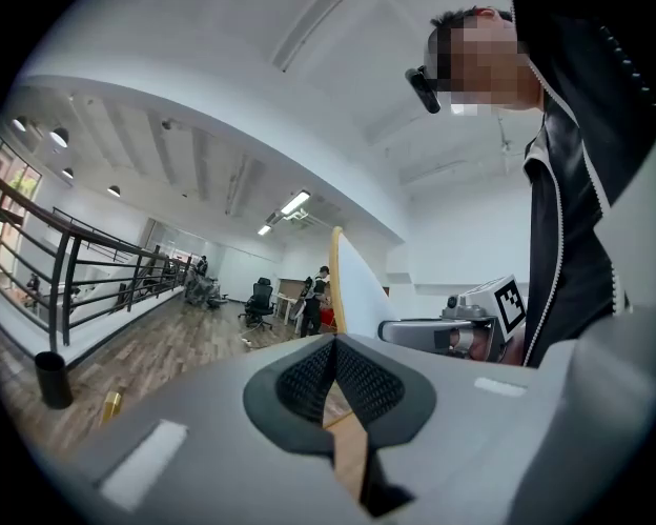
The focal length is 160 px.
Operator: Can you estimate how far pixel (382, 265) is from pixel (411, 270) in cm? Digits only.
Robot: 74
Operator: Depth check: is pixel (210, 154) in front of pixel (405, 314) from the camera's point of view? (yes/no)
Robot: No
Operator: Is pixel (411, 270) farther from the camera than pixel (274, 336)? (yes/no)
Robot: No
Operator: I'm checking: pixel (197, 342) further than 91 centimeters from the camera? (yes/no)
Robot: Yes
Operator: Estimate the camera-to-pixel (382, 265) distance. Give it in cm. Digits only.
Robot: 298
